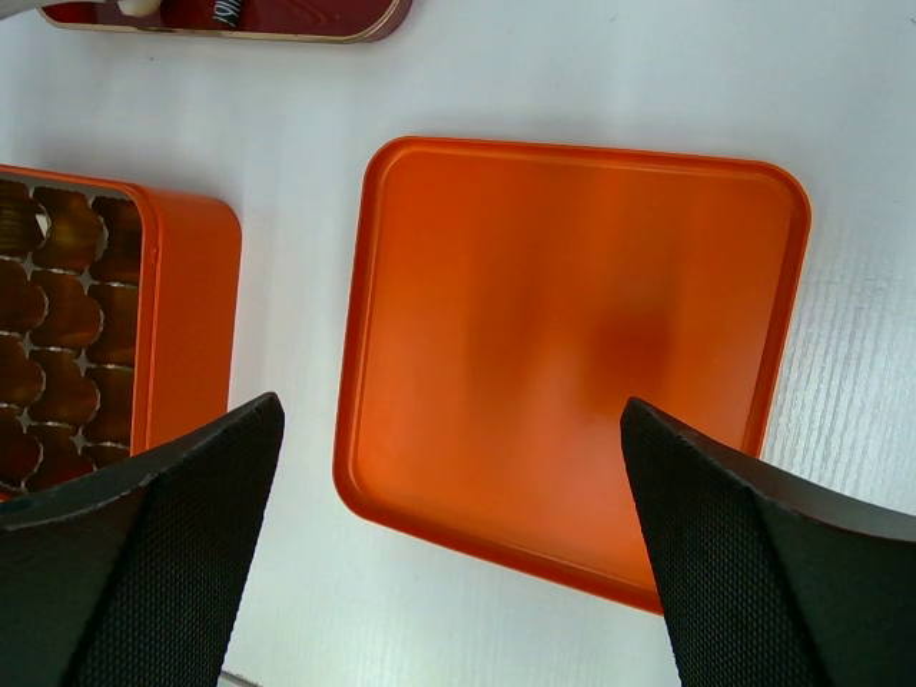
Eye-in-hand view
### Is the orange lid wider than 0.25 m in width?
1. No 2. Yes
1

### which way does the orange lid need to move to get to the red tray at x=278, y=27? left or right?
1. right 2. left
2

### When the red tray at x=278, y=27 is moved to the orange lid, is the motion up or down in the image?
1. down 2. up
1

